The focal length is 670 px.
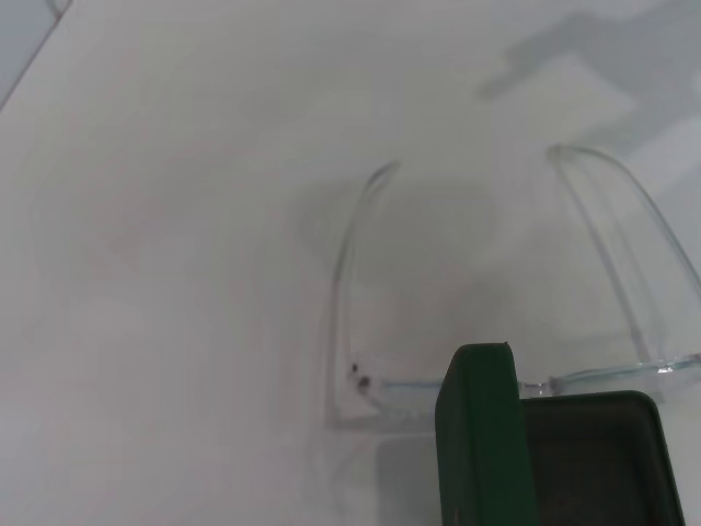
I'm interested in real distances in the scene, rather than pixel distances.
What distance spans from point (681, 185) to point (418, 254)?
0.440 ft

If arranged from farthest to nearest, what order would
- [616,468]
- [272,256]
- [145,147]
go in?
[145,147], [272,256], [616,468]

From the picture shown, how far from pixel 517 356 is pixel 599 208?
90 mm

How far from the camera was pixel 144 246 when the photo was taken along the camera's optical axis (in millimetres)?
374

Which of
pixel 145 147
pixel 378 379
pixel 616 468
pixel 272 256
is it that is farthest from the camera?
pixel 145 147

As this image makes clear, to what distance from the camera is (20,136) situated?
42.9 cm

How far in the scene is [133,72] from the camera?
43.9 cm

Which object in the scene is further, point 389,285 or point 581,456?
point 389,285

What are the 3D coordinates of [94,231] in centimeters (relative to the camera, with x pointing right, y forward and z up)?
(-14.2, 38.4, 2.0)

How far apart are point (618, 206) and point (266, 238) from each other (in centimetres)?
18.1

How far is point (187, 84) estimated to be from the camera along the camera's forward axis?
1.396ft

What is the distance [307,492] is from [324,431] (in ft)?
0.091

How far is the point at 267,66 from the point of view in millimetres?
422

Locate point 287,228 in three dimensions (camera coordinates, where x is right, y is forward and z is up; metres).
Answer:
(-0.031, 0.363, 0.021)

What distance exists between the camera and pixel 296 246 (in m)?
0.357

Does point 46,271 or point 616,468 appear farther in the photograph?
point 46,271

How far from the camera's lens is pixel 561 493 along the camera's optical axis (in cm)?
27.4

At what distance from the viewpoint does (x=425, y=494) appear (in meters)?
0.288

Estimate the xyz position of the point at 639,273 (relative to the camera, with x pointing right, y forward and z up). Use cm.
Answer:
(13.9, 31.8, -0.3)

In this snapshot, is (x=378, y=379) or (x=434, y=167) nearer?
(x=378, y=379)

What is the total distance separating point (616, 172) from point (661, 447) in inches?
5.68

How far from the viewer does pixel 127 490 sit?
31.2 cm

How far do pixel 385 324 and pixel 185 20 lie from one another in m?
0.265
